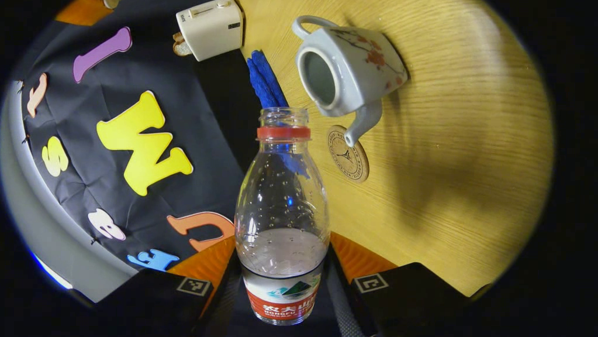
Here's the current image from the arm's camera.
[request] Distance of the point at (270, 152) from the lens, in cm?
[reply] It's about 9.4 centimeters away.
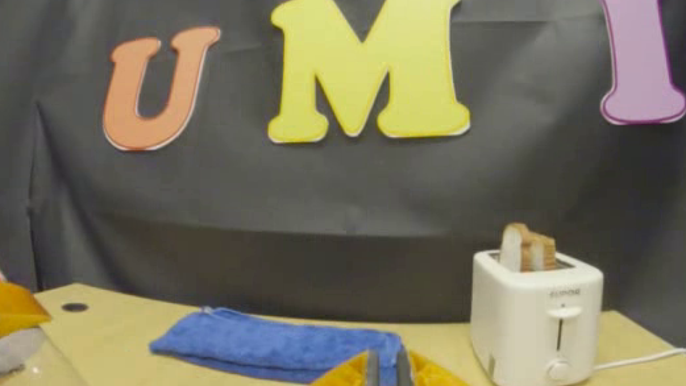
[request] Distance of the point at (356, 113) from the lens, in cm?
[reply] It's about 69.2 centimeters away.
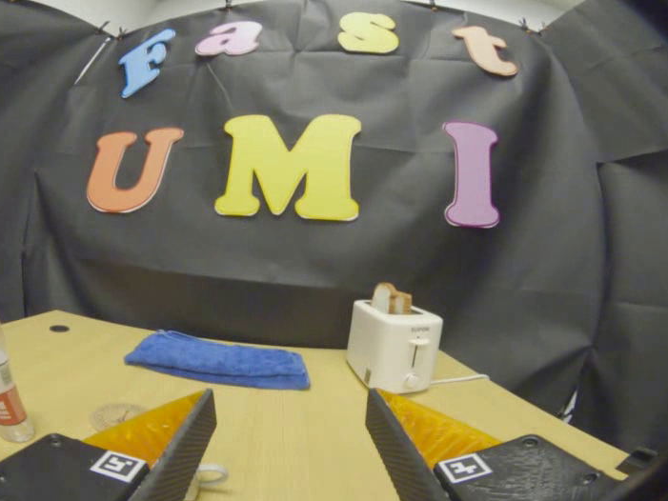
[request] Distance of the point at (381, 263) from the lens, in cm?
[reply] It's about 70.4 centimeters away.
